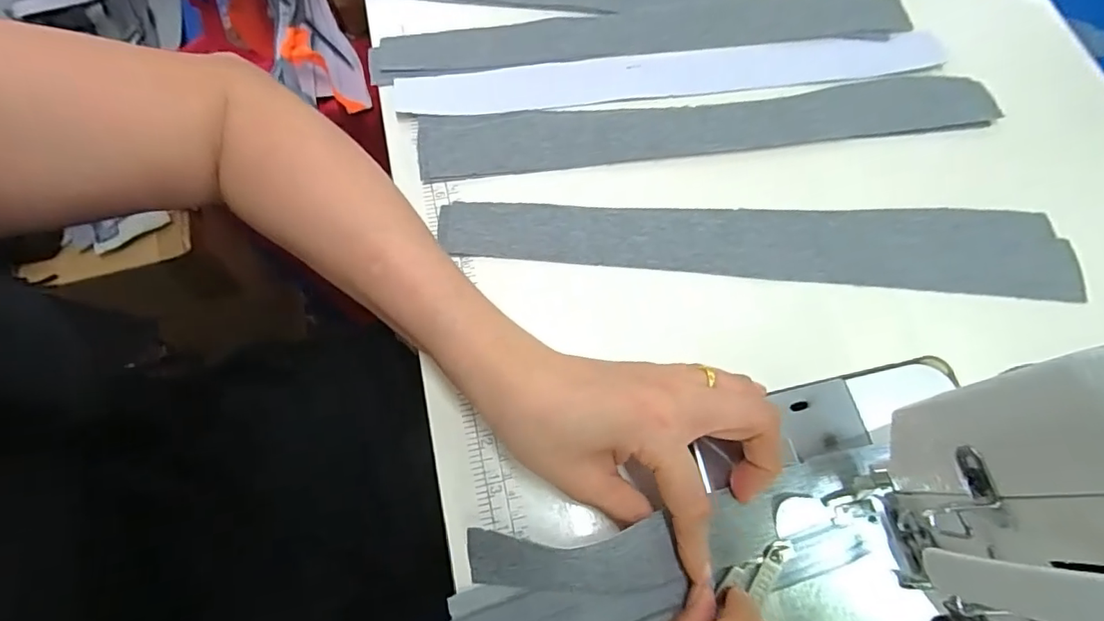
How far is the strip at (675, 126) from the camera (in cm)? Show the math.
Edge pixels: (418, 151), (996, 101)
Physical size: about 40.1 cm
Size in the image = sqrt((996 - 418)^2 + (151 - 101)^2) = 580 px
Focal length: about 530 px
Distance = focal length * physical size / size in the image = 530 * 40.1 / 580 = 36.6 cm
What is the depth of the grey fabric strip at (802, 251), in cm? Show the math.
Edge pixels: (440, 213), (1075, 259)
Physical size: about 40.1 cm
Size in the image = sqrt((1075 - 440)^2 + (259 - 213)^2) = 637 px
Distance = focal length * physical size / size in the image = 530 * 40.1 / 637 = 33.4 cm
